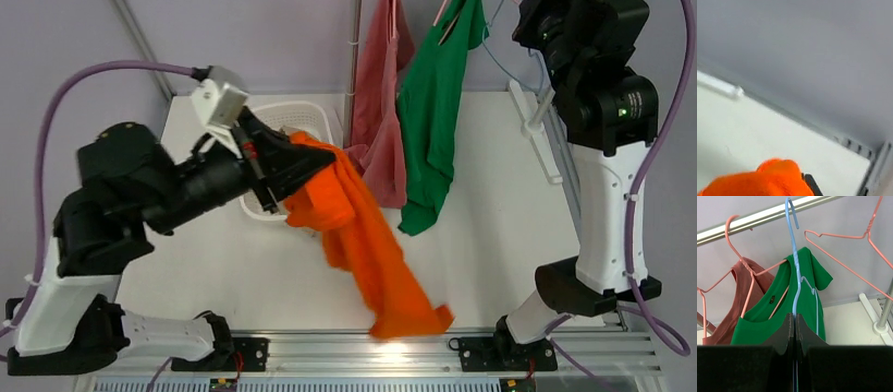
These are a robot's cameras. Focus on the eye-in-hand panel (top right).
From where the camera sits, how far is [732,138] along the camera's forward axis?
0.836 m

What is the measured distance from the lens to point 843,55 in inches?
33.62

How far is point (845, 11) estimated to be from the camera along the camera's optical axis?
79.8cm

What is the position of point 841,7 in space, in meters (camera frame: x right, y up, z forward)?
(0.099, 0.191, 0.797)

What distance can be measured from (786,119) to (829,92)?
13.0 centimetres

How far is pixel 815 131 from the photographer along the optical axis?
937mm

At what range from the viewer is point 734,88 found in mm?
928

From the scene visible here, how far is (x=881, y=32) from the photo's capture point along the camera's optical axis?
784mm

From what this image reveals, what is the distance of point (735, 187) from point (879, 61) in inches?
29.58

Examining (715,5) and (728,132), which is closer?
(728,132)

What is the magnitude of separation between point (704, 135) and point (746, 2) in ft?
1.097

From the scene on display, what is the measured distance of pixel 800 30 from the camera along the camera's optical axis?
870 mm

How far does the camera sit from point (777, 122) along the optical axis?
2.967 ft

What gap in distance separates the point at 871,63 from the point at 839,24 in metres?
0.114

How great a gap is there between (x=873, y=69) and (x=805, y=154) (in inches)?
9.85

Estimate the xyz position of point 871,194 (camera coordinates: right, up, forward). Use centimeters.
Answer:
(12.9, -16.2, 59.5)

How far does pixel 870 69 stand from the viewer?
842mm

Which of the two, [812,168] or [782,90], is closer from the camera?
[812,168]

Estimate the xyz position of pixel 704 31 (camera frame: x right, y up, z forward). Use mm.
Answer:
(-246, 179, 1011)

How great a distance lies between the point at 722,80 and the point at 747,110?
0.147m
